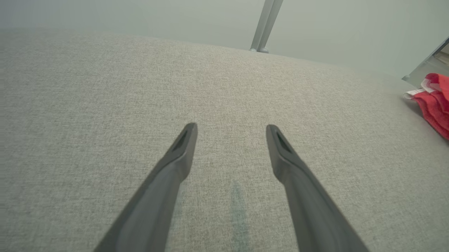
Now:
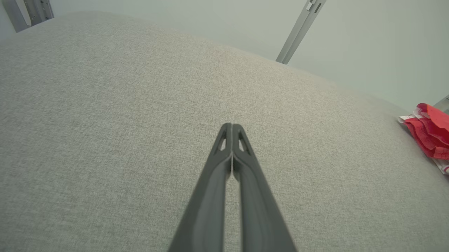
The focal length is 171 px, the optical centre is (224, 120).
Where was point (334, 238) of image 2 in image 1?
out of view
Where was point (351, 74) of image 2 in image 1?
[333, 45]
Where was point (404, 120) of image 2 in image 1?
[412, 96]
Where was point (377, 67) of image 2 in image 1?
[360, 34]
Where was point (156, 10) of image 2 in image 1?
[92, 10]
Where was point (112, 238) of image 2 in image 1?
out of view
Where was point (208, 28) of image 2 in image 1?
[162, 21]
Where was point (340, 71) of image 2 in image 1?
[322, 45]
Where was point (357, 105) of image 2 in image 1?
[357, 91]
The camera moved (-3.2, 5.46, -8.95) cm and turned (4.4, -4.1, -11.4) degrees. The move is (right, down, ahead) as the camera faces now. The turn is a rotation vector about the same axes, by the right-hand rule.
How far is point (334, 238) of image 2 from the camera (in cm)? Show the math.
Match in image 1: out of view, so can't triangulate
Estimated depth ≈ 17.2 cm
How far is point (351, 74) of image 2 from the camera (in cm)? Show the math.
Match in image 1: (333, 45)
Lens distortion: small
Without the rotation = (333, 45) rotated by (-4.4, 4.1, 11.4) degrees = (360, 81)
Shift in x = 360 - 351 = 9 px, too small to triangulate
Estimated depth ≈ 76.3 cm
